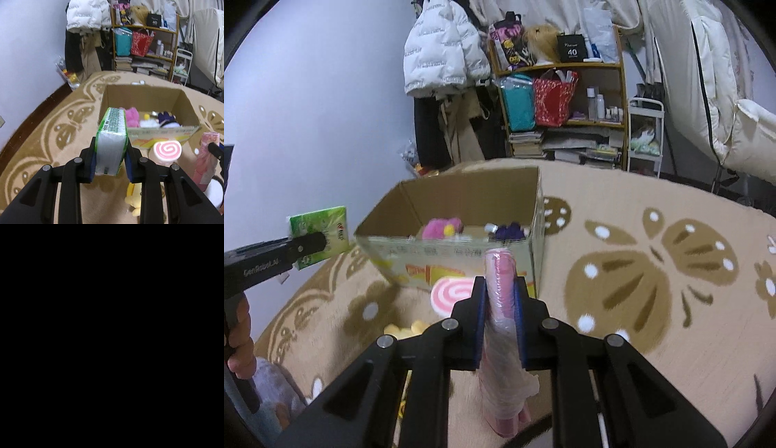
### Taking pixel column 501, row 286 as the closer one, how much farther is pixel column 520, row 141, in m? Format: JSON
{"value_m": 1.057}

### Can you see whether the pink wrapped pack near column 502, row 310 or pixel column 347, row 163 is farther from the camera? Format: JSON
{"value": "pixel column 347, row 163"}

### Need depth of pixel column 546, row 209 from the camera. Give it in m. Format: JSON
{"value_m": 0.390}

